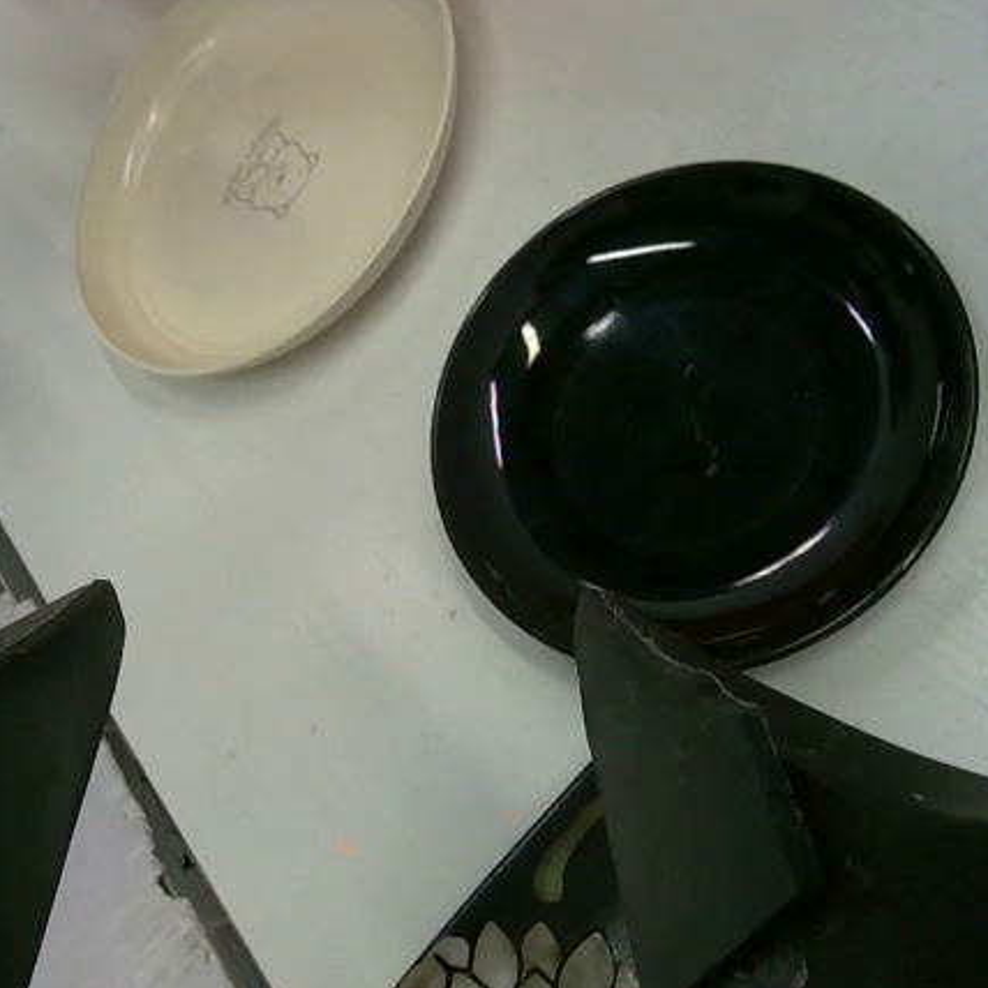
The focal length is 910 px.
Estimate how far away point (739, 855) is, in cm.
8.1
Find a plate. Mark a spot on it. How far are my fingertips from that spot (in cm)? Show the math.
Where the fingertips would meet: pixel (345, 611), depth: about 14.9 cm
Plate: pixel (709, 402), depth: about 26.0 cm
Ahead = object depth - fingertip depth = 26.0 - 14.9 = 11.1 cm
Right of the fingertips: about 10.0 cm
Down from the fingertips: about -4.7 cm
Distance = sqrt(ahead^2 + right^2 + down^2) = sqrt(11.1^2 + 10.0^2 + (-4.7)^2) = 15.7 cm
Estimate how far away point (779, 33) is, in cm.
28.1
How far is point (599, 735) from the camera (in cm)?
13.4
